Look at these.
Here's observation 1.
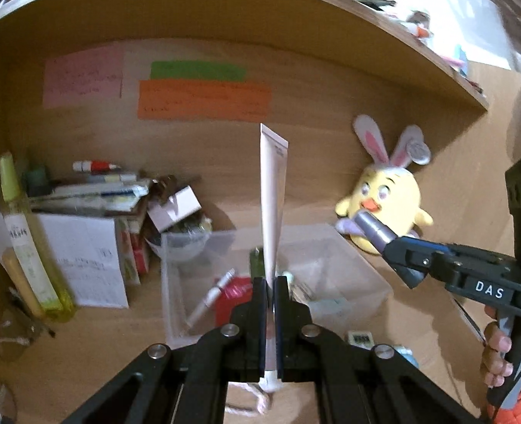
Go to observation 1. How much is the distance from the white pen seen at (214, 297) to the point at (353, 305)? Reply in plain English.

Straight-line distance, the white pen seen at (214, 297) to the point at (353, 305): 16.8 centimeters.

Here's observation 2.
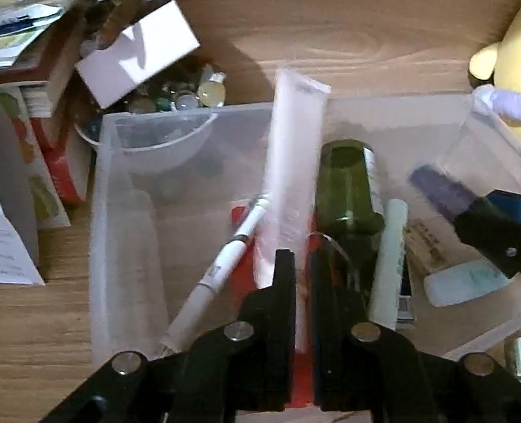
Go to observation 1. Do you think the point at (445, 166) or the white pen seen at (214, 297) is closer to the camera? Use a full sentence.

Checking the point at (445, 166) against the white pen seen at (214, 297), the one with less depth is the white pen seen at (214, 297).

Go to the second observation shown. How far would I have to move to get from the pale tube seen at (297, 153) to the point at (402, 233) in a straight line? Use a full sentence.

The pale tube seen at (297, 153) and the point at (402, 233) sit about 9.5 centimeters from each other.

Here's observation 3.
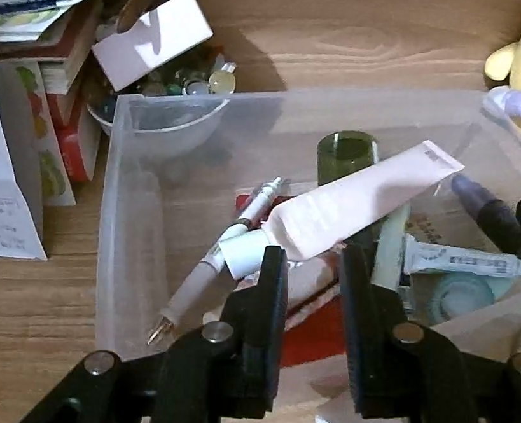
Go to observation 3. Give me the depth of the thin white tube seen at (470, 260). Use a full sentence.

The thin white tube seen at (470, 260) lies at roughly 20.7 centimeters from the camera.

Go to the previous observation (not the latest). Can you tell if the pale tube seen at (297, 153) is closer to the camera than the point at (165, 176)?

Yes

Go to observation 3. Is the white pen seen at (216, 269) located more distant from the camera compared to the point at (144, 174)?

No

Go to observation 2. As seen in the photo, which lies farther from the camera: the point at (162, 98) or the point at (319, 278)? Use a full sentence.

Of the point at (162, 98) and the point at (319, 278), the more remote from the camera is the point at (162, 98).

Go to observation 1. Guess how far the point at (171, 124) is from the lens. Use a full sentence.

From the lens, the point at (171, 124) is about 32.9 centimeters away.

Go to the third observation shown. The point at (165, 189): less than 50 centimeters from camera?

Yes

